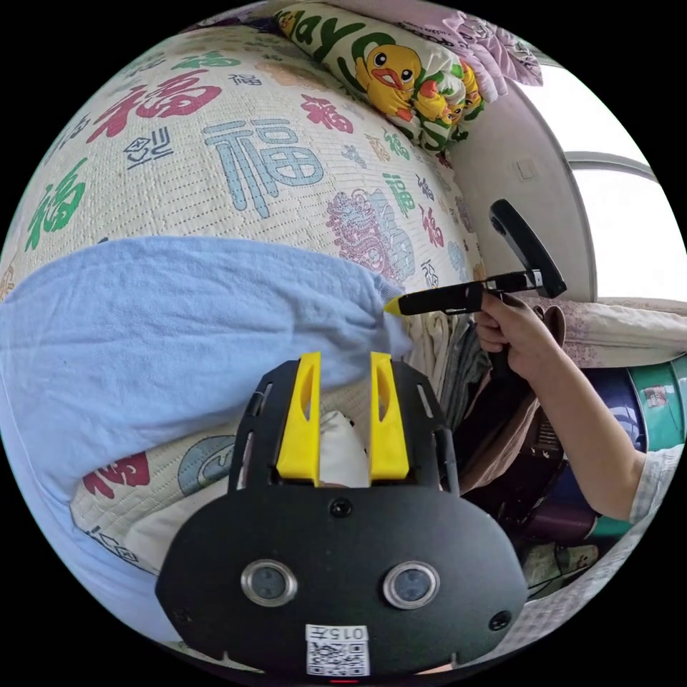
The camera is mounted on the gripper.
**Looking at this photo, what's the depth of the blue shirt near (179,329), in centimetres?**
Depth: 14.1 centimetres.

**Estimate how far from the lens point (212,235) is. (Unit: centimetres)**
15.8 centimetres from the camera.

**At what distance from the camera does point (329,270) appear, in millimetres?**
Its depth is about 232 millimetres.

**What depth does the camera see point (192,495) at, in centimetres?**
Estimated at 13.4 centimetres.

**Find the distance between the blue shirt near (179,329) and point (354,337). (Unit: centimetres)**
About 19.4 centimetres.

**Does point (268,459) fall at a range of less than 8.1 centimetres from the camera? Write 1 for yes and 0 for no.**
1

